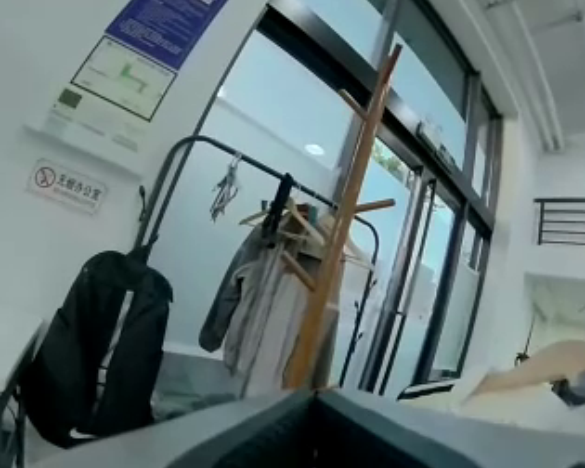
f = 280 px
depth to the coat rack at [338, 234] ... 20.7 inches.
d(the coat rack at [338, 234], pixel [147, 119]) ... 30.2 inches.
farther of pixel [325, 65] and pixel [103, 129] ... Pixel [325, 65].
